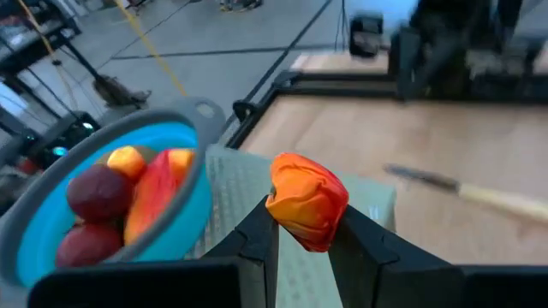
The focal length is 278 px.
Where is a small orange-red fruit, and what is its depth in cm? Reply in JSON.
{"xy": [309, 198], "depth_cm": 8.4}
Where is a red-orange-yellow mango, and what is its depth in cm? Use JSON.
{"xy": [158, 193], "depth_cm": 24.1}
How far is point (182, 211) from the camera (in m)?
0.210
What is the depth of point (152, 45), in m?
4.388
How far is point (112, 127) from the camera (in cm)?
31.3
